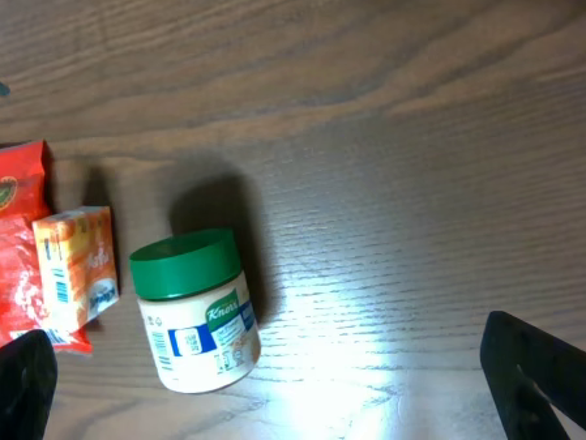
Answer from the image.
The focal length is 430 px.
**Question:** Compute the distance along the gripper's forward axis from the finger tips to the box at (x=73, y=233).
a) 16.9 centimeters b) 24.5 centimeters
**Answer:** a) 16.9 centimeters

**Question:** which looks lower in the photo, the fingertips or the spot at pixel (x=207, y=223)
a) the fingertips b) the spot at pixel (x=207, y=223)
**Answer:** a) the fingertips

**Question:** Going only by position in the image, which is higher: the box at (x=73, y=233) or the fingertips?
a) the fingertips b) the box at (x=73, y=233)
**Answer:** b) the box at (x=73, y=233)

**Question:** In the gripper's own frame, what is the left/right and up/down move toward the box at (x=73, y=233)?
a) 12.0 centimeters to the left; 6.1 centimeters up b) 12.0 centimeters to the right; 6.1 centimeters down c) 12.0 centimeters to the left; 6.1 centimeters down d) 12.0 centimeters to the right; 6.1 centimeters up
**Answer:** c) 12.0 centimeters to the left; 6.1 centimeters down

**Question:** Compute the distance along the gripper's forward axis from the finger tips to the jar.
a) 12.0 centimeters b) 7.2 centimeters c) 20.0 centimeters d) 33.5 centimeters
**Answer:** a) 12.0 centimeters

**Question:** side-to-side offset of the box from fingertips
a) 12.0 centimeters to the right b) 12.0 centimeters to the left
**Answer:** b) 12.0 centimeters to the left

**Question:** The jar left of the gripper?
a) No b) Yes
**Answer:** b) Yes

